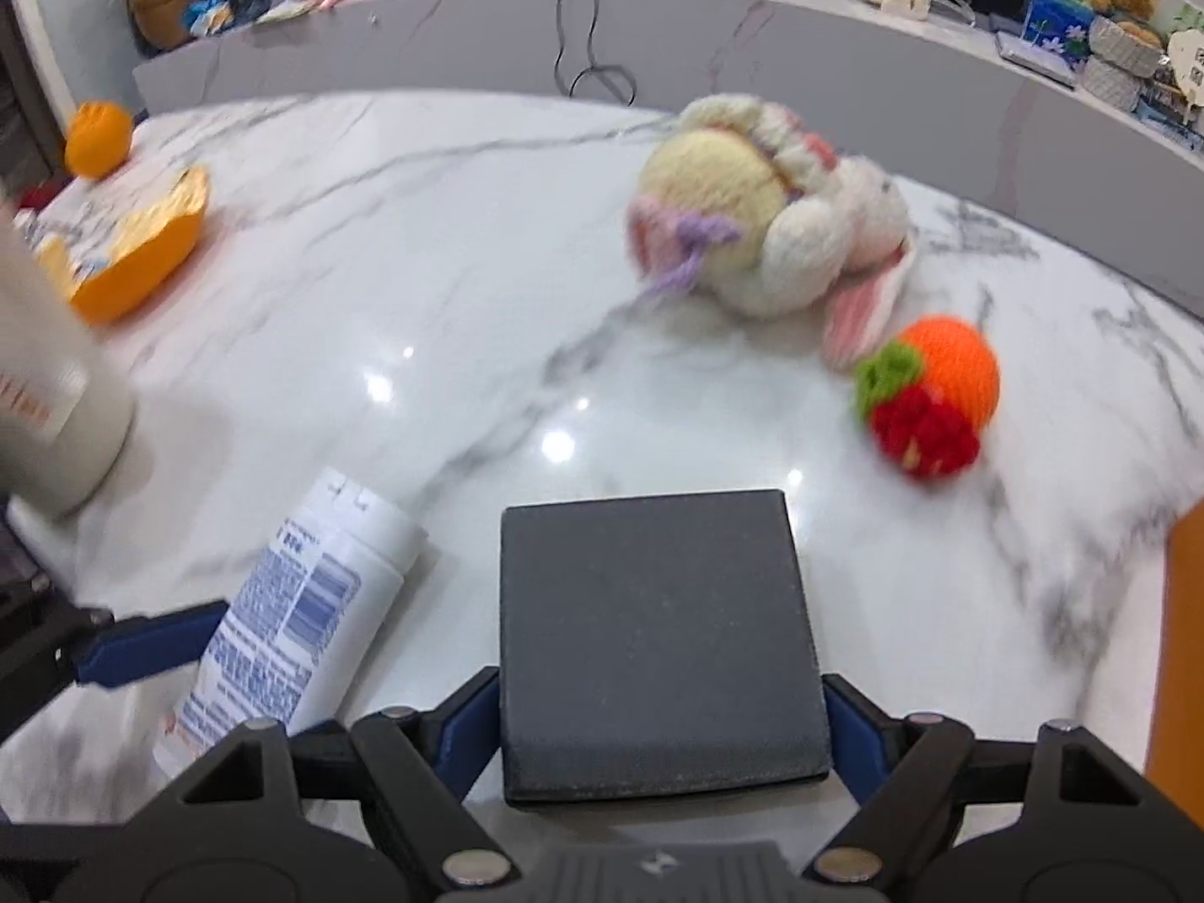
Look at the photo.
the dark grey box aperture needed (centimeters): 6.2
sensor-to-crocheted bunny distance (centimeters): 18.0
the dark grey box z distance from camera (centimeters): 12.0
